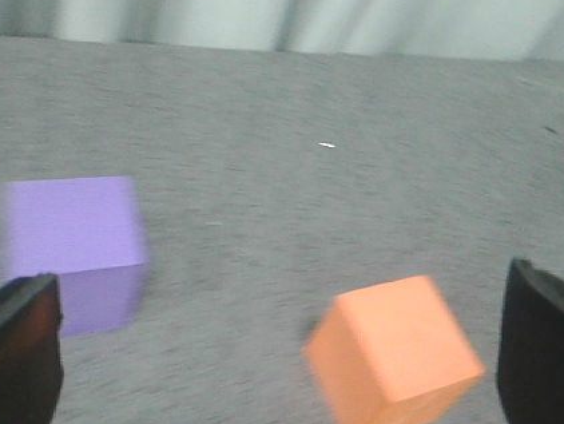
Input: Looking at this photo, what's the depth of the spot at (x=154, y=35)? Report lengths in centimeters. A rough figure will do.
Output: 57 cm
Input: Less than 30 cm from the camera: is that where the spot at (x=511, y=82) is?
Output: no
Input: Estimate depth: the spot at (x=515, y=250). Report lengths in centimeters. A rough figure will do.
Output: 50 cm
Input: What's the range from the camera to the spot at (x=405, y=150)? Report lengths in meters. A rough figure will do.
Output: 0.55 m
